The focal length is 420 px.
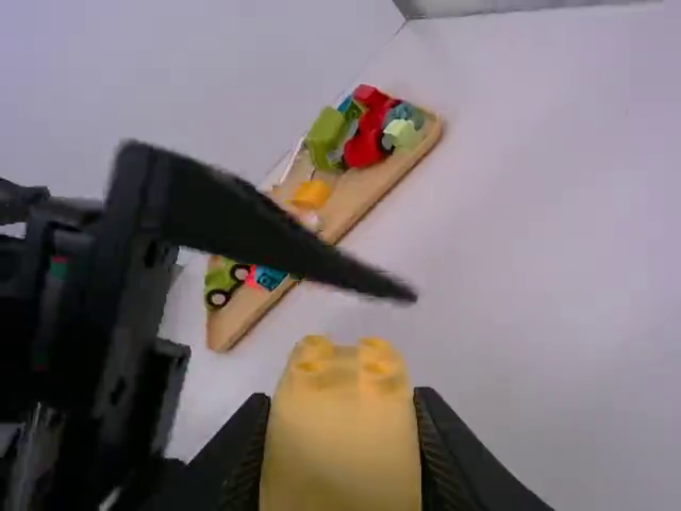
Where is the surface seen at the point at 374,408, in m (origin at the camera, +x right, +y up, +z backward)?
(0.007, -0.032, -0.090)

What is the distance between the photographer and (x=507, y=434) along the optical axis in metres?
0.218

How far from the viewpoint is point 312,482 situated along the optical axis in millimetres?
81

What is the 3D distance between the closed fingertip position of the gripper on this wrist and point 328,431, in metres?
0.010

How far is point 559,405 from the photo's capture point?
0.686 feet

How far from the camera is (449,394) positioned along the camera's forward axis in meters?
0.256

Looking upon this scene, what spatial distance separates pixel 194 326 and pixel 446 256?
0.432m

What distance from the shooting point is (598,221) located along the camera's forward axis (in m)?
0.252

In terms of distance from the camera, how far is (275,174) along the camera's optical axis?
768 millimetres

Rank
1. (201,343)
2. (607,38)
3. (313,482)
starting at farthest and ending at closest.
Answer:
(201,343) → (607,38) → (313,482)

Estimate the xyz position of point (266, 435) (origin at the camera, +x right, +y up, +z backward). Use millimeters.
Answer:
(-15, -36, -85)

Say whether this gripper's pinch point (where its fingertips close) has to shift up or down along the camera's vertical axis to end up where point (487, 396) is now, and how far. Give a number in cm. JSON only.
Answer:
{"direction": "down", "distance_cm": 4.3}

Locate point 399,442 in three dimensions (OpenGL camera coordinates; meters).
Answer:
(0.012, -0.037, -0.085)

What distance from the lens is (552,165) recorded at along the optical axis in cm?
30.5

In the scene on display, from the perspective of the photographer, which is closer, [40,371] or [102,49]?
[40,371]

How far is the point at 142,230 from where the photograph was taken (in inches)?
4.04

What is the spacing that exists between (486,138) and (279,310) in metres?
0.274

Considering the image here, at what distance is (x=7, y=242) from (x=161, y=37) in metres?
0.640

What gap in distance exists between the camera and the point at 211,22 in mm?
652

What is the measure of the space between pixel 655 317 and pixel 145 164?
23.0 centimetres

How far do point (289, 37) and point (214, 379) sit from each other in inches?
21.94

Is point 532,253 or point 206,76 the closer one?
point 532,253

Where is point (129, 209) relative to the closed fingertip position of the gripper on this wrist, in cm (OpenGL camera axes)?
(-5.1, 4.7, -0.3)

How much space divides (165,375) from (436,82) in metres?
0.487

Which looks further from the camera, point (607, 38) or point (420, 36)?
point (420, 36)

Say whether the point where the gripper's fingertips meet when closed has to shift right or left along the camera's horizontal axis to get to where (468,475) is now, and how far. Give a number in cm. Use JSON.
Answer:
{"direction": "right", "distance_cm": 1.7}

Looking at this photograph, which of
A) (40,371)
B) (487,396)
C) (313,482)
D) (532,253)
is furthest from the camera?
(532,253)
